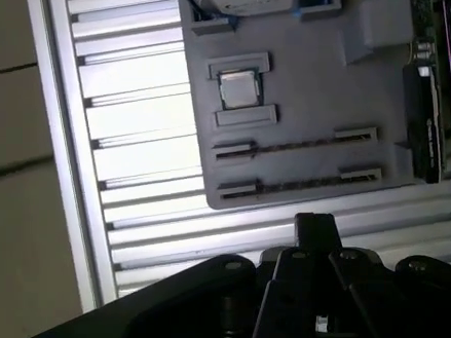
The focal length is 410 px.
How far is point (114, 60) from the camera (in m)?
0.375
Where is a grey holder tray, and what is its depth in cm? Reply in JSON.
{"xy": [368, 111], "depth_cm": 37.2}
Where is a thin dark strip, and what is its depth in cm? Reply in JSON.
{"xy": [297, 145], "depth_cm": 37.2}
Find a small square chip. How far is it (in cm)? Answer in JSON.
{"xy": [236, 86], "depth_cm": 36.1}
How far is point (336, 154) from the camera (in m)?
0.373
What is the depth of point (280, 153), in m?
0.373
